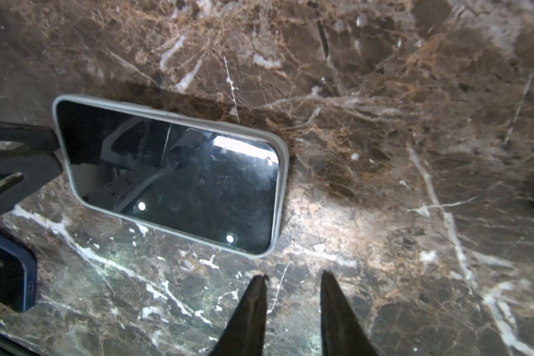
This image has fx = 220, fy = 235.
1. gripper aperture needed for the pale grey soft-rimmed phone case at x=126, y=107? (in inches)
around 3.0 inches
